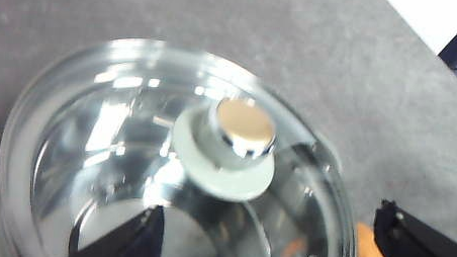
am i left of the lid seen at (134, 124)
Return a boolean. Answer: False
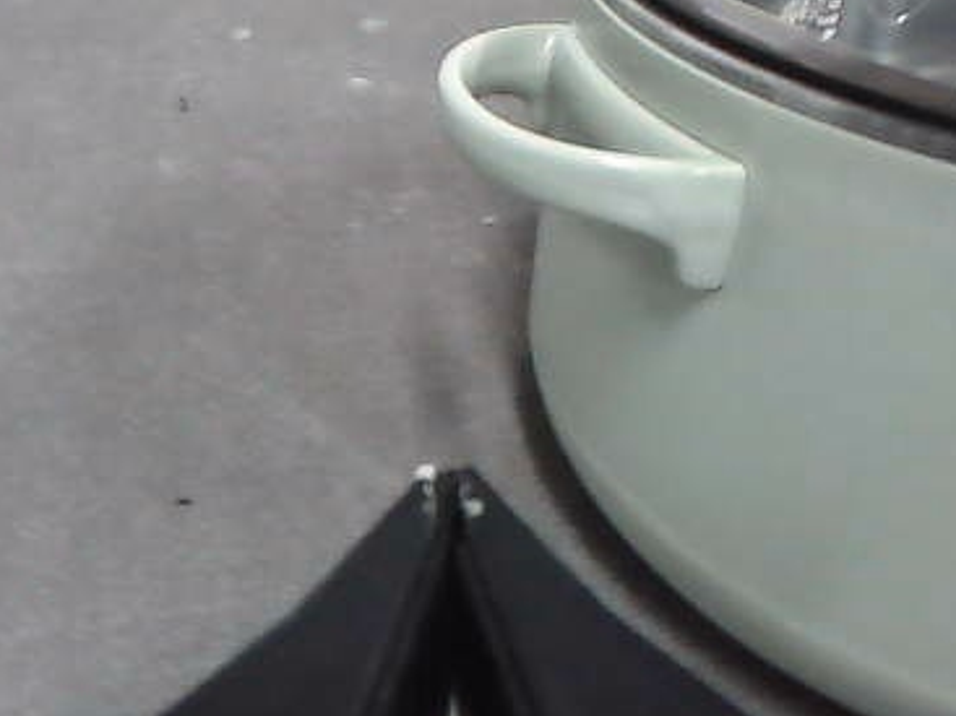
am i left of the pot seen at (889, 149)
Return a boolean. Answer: True
